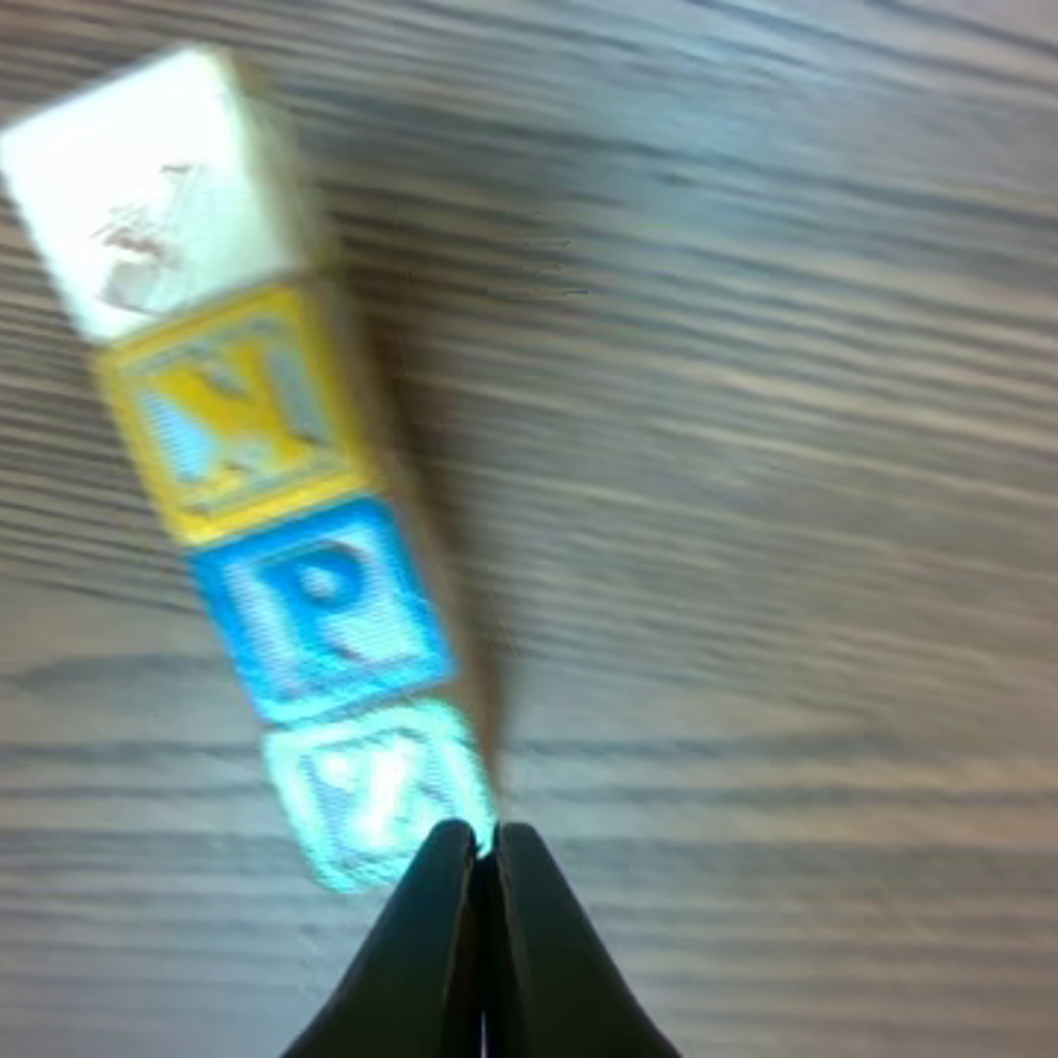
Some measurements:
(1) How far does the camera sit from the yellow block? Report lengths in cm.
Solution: 13 centimetres
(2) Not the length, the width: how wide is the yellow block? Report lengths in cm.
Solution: 3 centimetres
